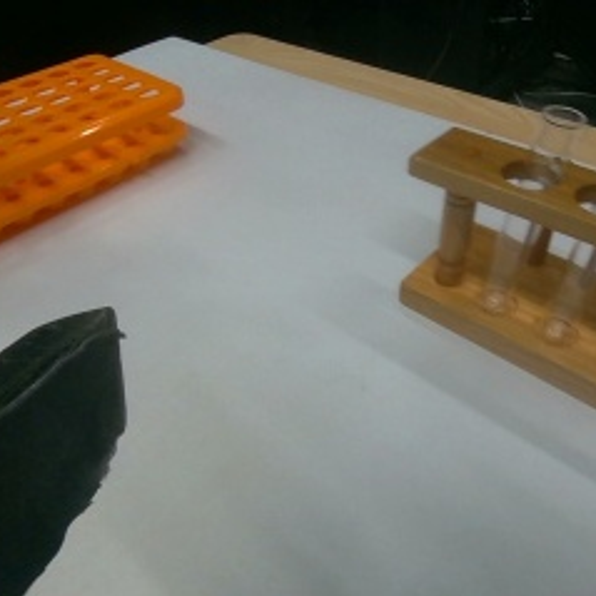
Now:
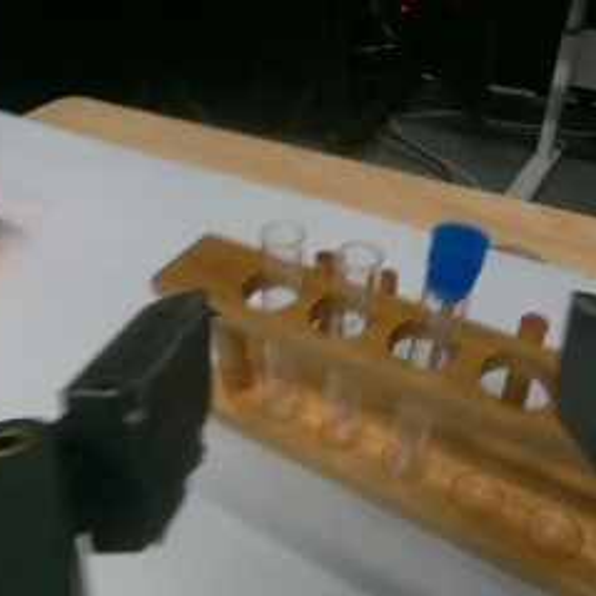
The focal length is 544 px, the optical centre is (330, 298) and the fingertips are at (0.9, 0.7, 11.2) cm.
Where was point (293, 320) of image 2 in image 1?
[559, 200]
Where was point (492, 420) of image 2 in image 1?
out of view
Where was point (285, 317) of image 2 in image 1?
[551, 198]
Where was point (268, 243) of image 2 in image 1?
[545, 123]
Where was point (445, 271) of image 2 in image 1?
out of view
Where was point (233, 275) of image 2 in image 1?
[490, 160]
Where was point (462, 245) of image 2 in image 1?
out of view
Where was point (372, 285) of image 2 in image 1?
out of view
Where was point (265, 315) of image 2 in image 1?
[531, 194]
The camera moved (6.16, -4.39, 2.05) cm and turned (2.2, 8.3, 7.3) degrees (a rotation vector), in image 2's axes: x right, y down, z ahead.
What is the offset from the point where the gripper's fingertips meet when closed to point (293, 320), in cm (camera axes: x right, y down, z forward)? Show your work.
In image 1: (559, 200)
Lens distortion: small
With the camera's turn undone = (559, 200) rotated by (-2.2, -8.3, -7.3) degrees = (458, 204)
Disparity in x = 458 - 293 = 165 px
Pixels from centre = 458 - 330 = 128 px
Depth = (focal length * move right - pixels from centre * move ahead) / disparity = (544 * 6.16 - 128 * 2.05) / 165 = (3351.04 - 262.4) / 165 = 3088.64 / 165 = 18.7 cm
Right of the camera = (x - centre x) * depth / focal length = (293 - 330) * 18.7 / 544 = -1.3 cm
Down from the camera = (y - centre y) * depth / focal length = (320 - 298) * 18.7 / 544 = 0.8 cm
Offset = (right, down, depth) - fingertips = (-1.3, 0.8, 18.7) - (0.9, 0.7, 11.2) = (-2.2, 0.1, 7.5) cm
Would the fingertips close on that exact spot? no
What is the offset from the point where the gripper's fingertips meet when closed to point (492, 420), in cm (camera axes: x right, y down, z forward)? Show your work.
In image 1: out of view, so can't triangulate
Depth ~ 15.6 cm
Right of the camera = (x - centre x) * depth / focal length = (492 - 330) * 15.6 / 544 = 4.6 cm
Down from the camera = (y - centre y) * depth / focal length = (420 - 298) * 15.6 / 544 = 3.5 cm
Offset = (right, down, depth) - fingertips = (4.6, 3.5, 15.6) - (0.9, 0.7, 11.2) = (3.7, 2.8, 4.4) cm
Would the fingertips close on that exact spot? no
